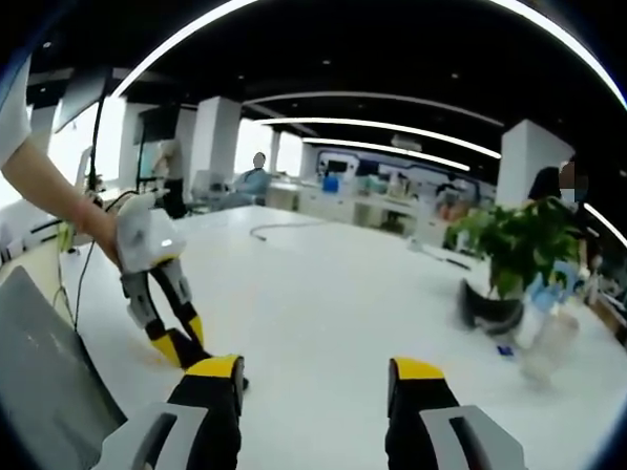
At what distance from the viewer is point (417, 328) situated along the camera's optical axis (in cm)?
35.9

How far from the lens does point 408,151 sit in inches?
182.80

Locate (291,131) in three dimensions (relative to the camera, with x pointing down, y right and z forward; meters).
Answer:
(-2.455, -0.515, 4.837)

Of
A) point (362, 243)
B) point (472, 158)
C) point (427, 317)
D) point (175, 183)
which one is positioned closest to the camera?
point (427, 317)

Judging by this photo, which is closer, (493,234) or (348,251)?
(493,234)

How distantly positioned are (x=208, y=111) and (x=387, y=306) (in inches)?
168.06

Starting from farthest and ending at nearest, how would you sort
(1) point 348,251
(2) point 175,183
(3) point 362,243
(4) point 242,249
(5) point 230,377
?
(2) point 175,183
(3) point 362,243
(1) point 348,251
(4) point 242,249
(5) point 230,377

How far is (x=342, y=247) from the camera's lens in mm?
786

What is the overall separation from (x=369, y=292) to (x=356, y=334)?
163 mm

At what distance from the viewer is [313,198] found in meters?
2.951

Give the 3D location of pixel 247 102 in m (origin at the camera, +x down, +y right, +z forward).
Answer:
(-2.660, -1.294, 3.701)

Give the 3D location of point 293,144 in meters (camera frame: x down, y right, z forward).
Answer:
(-2.138, -0.463, 4.897)

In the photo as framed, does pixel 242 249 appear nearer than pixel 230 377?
No

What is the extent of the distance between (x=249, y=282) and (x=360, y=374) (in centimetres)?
29.8

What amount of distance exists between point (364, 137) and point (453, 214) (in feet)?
10.482

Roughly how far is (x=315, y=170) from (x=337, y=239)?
14.659ft

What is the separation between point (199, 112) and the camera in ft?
10.961

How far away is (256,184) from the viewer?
2699 millimetres

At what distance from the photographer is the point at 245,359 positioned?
25.2cm

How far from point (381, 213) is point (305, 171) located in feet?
6.789

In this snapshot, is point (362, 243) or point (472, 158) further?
point (472, 158)

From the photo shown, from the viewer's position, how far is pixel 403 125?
4035mm

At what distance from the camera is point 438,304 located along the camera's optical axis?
45.2 cm
